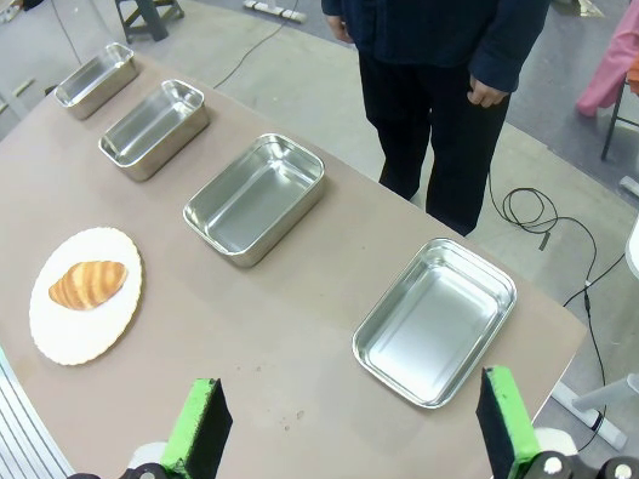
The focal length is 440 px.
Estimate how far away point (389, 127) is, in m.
1.202
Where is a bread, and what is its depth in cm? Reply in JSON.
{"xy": [87, 284], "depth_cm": 56.3}
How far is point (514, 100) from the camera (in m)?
1.856
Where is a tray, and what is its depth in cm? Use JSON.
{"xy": [437, 320], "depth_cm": 53.0}
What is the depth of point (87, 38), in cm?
216.5
